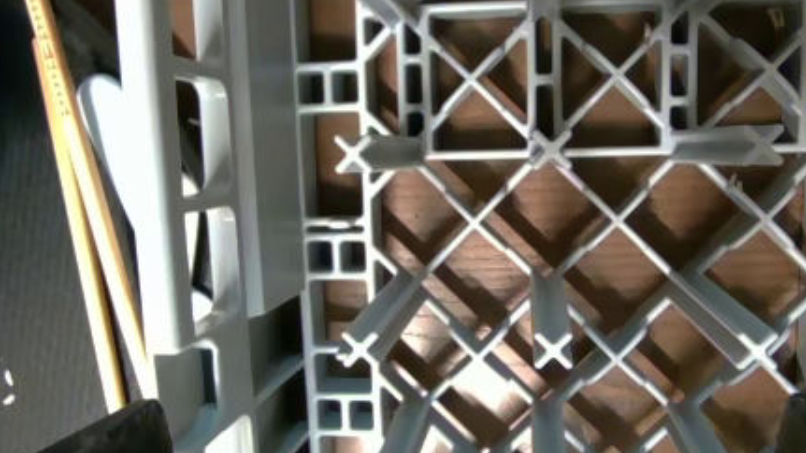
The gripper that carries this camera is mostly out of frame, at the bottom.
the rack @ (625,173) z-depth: 24.4 centimetres
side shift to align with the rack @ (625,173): 6.2 centimetres to the right
